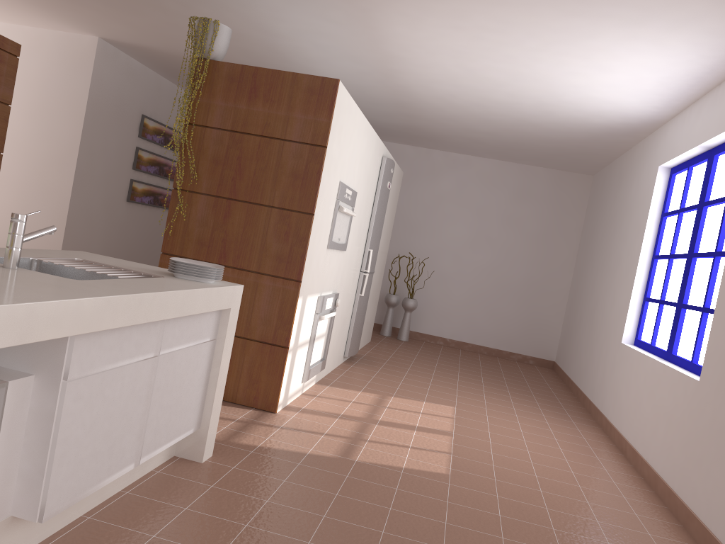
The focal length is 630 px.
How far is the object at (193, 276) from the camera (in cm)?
269.1
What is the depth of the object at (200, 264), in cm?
268.9
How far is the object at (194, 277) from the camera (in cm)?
269.1
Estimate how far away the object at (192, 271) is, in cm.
269.1
